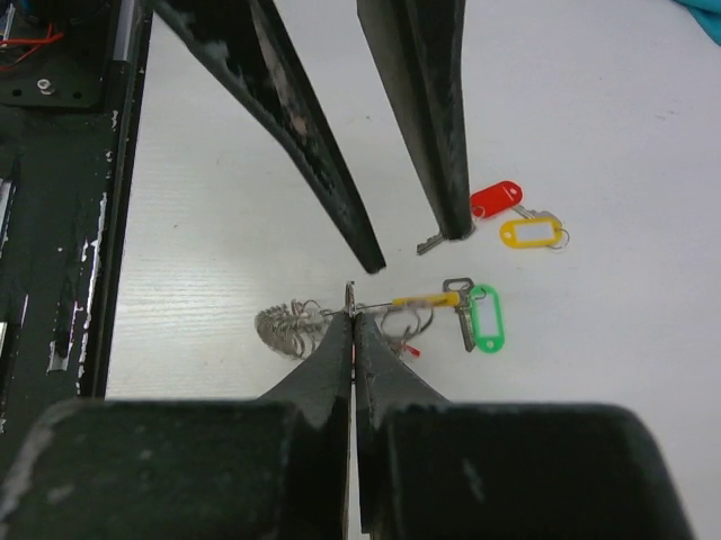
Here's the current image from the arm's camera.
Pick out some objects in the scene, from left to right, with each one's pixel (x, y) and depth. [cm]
- yellow screwdriver: [448, 298], 31.1 cm
- silver key: [463, 286], 31.5 cm
- green key tag: [486, 309], 31.1 cm
- yellow key tag: [536, 232], 33.5 cm

